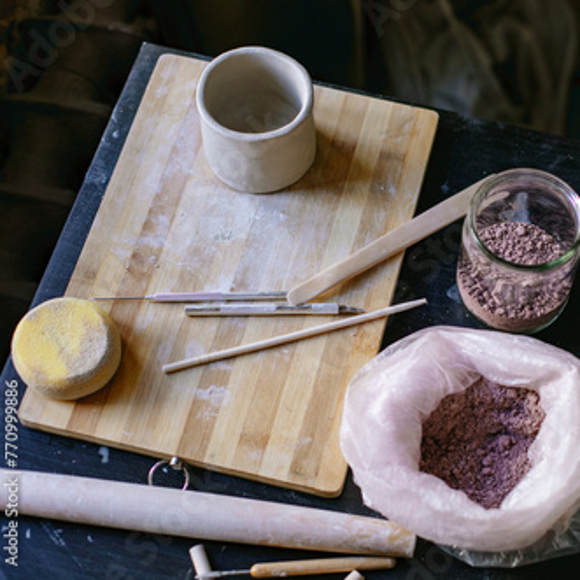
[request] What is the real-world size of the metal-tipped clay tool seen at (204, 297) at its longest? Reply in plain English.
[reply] End to end, the metal-tipped clay tool seen at (204, 297) spans about 139mm.
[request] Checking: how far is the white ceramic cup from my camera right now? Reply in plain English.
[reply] Measured from the camera, the white ceramic cup is 1010mm away.
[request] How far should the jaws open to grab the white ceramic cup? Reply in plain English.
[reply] The white ceramic cup is approximately 82mm in width.
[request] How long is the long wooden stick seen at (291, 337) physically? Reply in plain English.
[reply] The estimated length of the long wooden stick seen at (291, 337) is 189mm.
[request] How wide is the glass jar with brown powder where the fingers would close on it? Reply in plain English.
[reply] To grasp the glass jar with brown powder, the gripper must open about 83mm.
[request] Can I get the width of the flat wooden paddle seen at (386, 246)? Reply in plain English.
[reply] The width of the flat wooden paddle seen at (386, 246) is 16mm.
